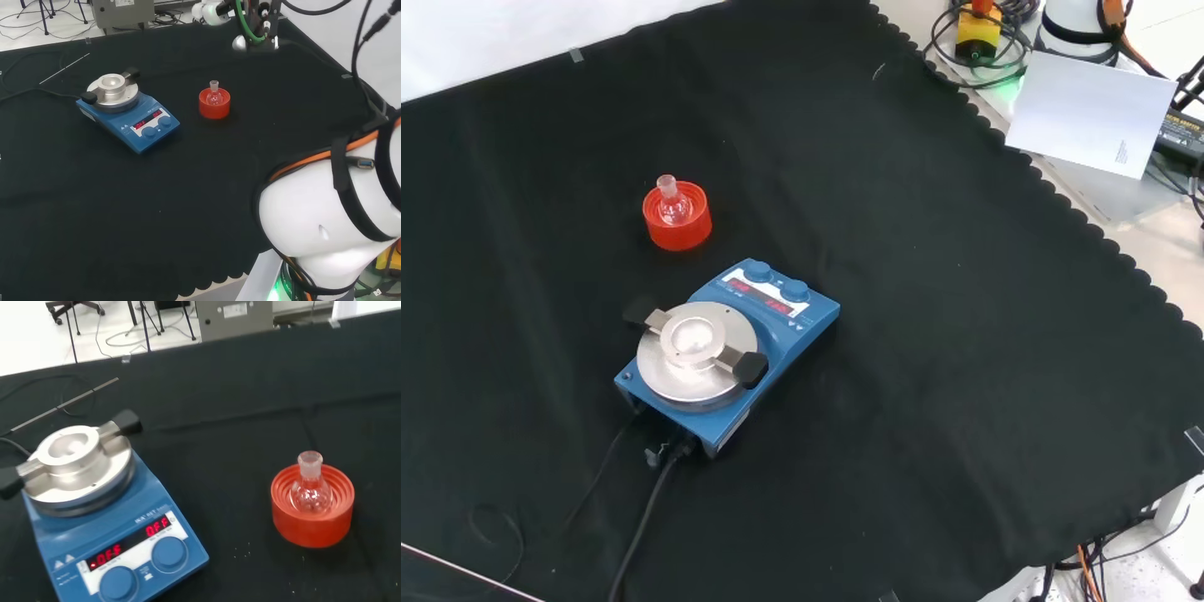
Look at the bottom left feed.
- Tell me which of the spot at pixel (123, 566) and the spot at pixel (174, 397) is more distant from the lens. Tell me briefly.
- the spot at pixel (174, 397)
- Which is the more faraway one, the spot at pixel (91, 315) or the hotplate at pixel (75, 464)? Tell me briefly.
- My answer is the spot at pixel (91, 315).
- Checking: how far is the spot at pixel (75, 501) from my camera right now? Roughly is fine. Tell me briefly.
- 45 centimetres, roughly.
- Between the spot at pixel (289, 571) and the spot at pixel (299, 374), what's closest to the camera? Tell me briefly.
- The spot at pixel (289, 571) is closer.
